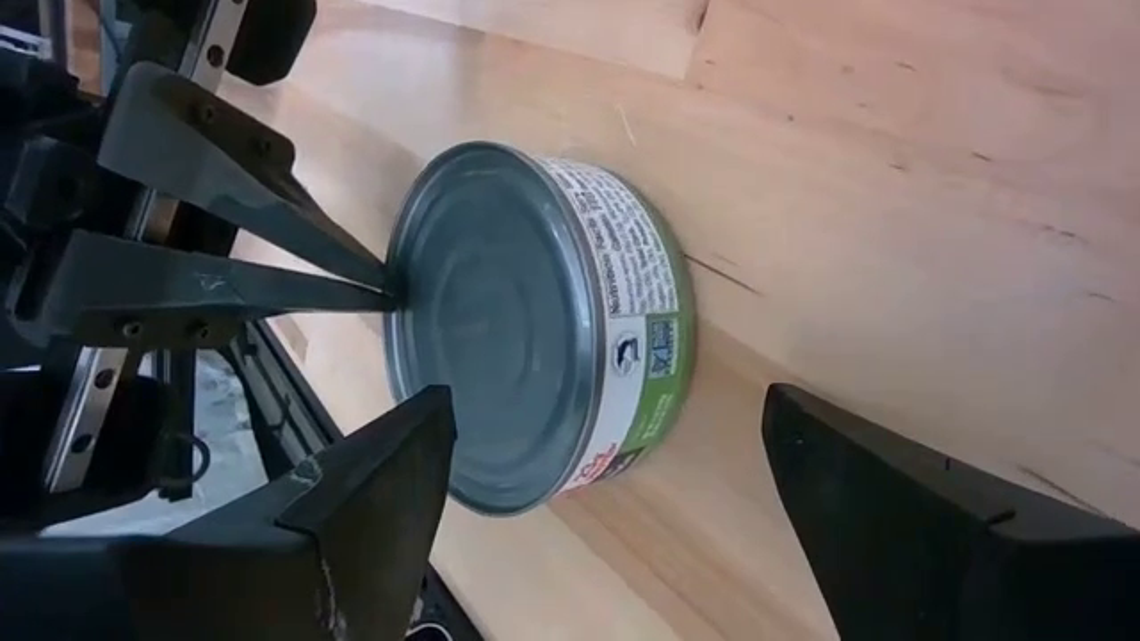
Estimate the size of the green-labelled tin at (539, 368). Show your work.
Real size ≈ 7.2 cm
Edges: (539, 159), (539, 503)
Size in pixels = 503 - 159 = 344 px
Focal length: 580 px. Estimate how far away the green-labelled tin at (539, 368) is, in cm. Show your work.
Depth = focal length · real size / size in pixels = 580 · 7.2 / 344 = 12.1 cm
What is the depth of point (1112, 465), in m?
0.082
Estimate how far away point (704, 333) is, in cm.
13.0
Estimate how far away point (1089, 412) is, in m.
0.083
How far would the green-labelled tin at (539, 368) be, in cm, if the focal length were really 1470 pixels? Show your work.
Depth = focal length · real size / size in pixels = 1470 · 7.2 / 344 = 30.8 cm
